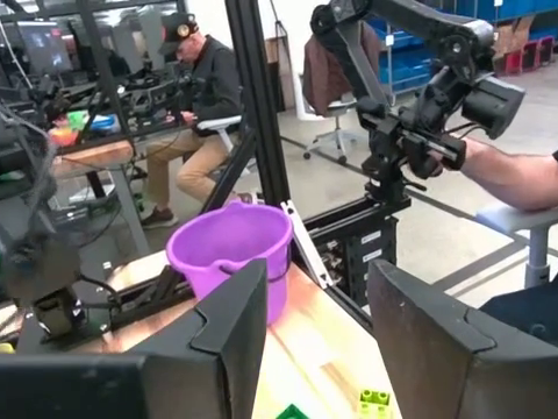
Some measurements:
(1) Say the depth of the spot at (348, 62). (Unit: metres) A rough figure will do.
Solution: 0.64 m
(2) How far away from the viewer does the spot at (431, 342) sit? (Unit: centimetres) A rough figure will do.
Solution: 7 cm
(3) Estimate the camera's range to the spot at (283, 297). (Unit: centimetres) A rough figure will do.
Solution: 51 cm
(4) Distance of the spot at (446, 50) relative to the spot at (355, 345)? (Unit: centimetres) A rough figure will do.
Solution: 44 cm
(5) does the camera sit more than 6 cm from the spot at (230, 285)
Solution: yes
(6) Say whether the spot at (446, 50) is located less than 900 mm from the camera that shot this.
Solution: yes
